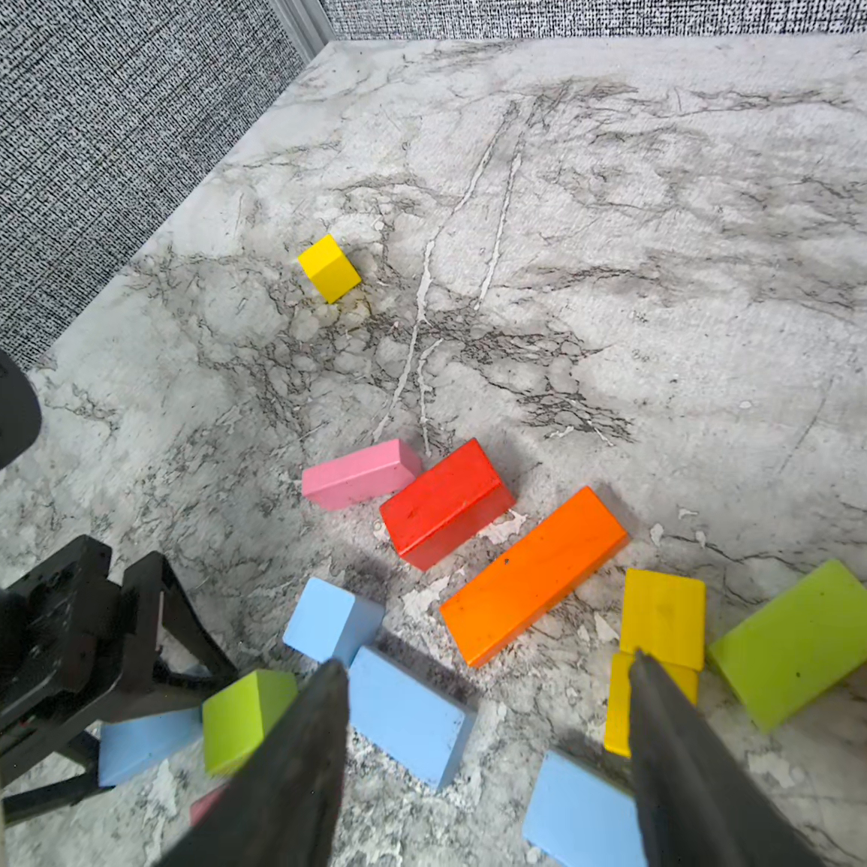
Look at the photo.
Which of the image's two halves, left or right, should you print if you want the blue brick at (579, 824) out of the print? left
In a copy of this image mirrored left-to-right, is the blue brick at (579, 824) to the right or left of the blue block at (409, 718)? left
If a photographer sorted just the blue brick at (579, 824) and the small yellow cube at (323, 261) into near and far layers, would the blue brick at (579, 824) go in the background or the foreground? the foreground
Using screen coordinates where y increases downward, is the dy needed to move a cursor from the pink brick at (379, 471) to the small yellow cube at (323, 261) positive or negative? negative
